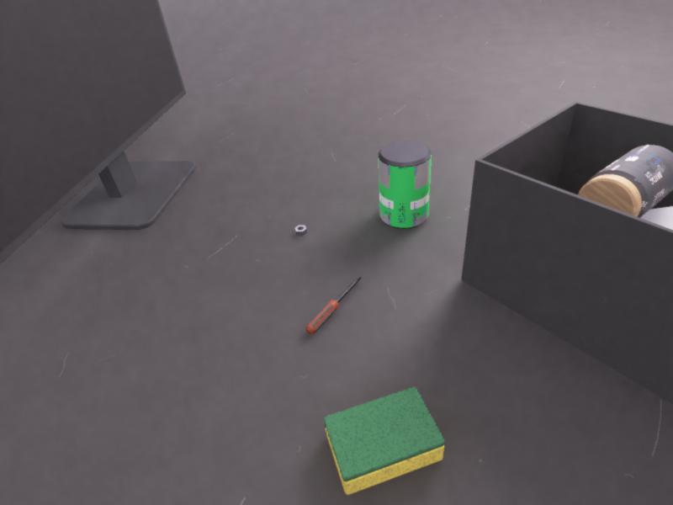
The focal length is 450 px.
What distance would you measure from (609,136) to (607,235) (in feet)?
0.707

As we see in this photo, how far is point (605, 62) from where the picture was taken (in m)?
1.134

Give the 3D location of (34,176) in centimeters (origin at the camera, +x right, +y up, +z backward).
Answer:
(-40.3, 10.2, -59.9)

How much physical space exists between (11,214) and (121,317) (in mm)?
189

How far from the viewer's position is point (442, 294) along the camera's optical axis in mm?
556

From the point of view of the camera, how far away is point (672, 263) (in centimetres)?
36.0

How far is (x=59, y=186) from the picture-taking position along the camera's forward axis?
641mm

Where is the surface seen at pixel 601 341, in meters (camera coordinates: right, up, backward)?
(0.265, -0.089, -0.449)

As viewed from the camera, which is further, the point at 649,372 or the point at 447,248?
the point at 447,248

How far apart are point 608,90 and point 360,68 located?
0.625 meters

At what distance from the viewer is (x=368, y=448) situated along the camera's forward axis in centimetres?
38.0

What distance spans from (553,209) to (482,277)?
0.141m

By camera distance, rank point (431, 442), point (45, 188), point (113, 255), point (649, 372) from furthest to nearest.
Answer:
point (113, 255), point (45, 188), point (649, 372), point (431, 442)

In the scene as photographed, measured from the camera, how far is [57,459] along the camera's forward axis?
0.431 meters

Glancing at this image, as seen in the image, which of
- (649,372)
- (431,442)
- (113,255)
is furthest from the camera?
(113,255)

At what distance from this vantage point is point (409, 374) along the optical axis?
1.543 feet

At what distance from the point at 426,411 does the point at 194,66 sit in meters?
1.375

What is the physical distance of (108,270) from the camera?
2.141 ft

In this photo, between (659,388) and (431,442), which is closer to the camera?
(431,442)

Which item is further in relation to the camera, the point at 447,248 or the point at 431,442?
the point at 447,248

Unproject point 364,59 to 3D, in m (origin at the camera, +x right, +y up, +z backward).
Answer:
(0.084, 0.576, -1.335)

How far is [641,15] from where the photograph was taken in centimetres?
143.5

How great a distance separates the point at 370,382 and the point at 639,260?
10.66 inches
